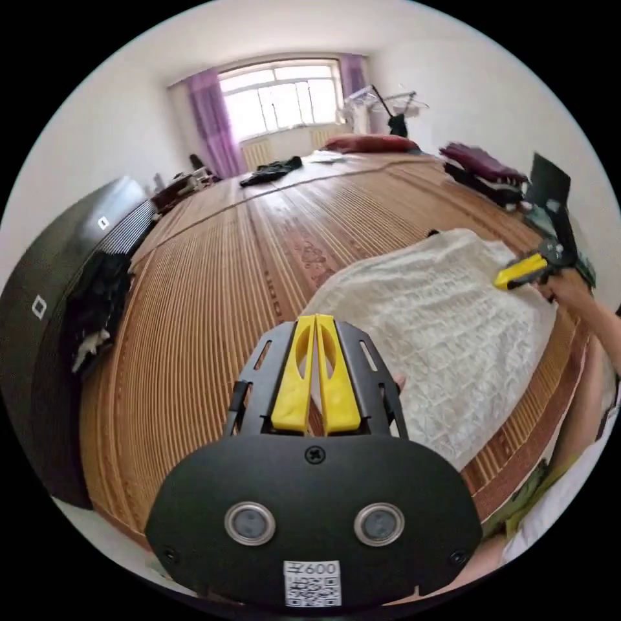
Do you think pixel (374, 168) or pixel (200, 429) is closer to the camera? Pixel (200, 429).
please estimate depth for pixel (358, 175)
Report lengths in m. Roughly 0.948 m.
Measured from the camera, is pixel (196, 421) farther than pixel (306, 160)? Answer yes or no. No.
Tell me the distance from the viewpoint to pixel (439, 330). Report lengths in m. Roughly 0.297 m.
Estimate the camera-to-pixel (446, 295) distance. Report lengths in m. Roughly 0.336 m.
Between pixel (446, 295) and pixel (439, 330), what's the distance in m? Roughly 0.098 m.
